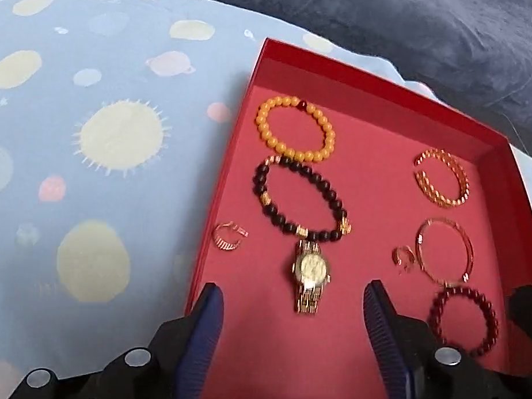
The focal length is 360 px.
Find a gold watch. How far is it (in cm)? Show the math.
Position in the image: (311, 268)
Opposite edges: (293, 278), (329, 274)
Span in the image = sqrt((329 - 293)**2 + (278 - 274)**2) = 36 px
Physical span ~ 2.1 cm
Depth = focal length * physical span / span in the image = 360 * 2.1 / 36 = 21.0 cm
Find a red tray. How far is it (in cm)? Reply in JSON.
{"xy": [279, 364], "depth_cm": 17.6}
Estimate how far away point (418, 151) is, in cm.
30.4
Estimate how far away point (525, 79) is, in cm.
78.9
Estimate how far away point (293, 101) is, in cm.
27.8
